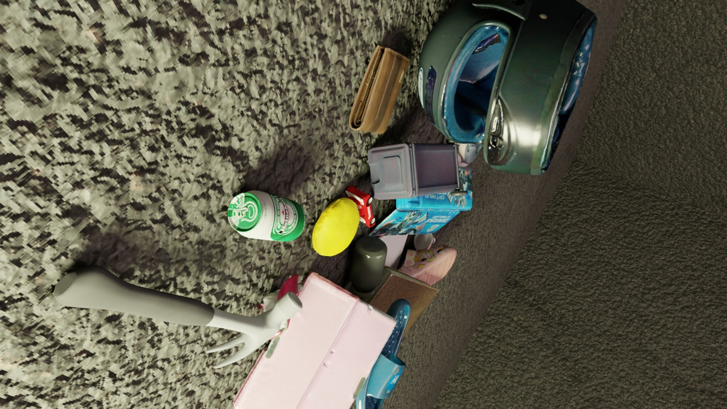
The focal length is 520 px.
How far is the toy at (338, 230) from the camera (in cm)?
78.2
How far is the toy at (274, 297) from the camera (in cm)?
72.4
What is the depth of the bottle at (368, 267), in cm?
93.3
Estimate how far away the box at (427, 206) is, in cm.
100.9
